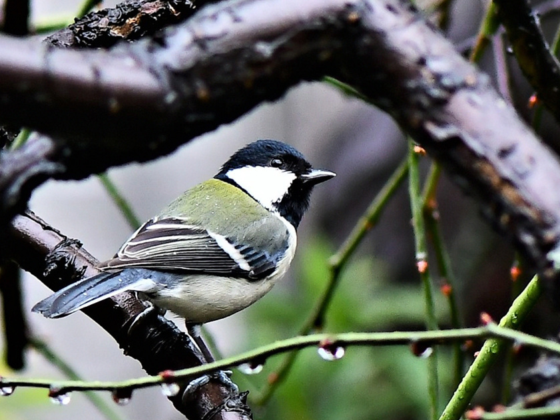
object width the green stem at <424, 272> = 0.3 centimetres
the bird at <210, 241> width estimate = 5.6 centimetres
